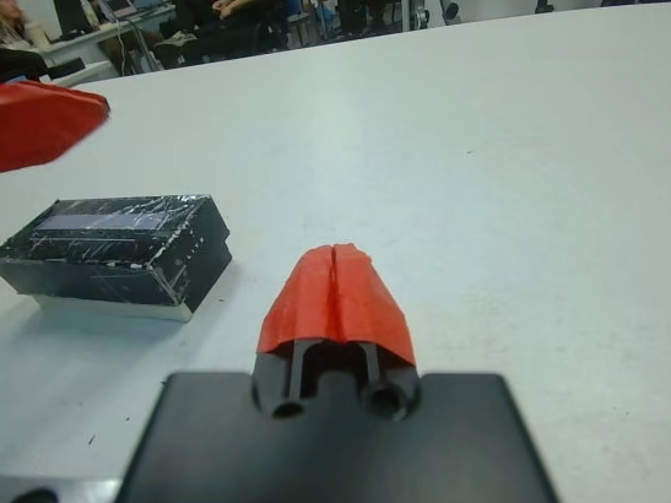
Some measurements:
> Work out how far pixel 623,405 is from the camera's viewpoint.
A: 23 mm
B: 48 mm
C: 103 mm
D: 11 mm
C
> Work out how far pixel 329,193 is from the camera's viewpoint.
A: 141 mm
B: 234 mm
B
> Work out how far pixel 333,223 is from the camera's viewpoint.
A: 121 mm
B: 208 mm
B
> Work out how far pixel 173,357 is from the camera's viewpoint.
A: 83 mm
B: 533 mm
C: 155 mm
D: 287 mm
C
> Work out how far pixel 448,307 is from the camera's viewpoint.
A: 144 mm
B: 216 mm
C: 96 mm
A
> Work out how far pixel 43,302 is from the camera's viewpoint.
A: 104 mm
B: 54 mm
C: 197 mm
C
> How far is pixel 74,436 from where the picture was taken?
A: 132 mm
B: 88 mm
A
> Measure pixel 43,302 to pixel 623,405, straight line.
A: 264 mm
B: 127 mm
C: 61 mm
A
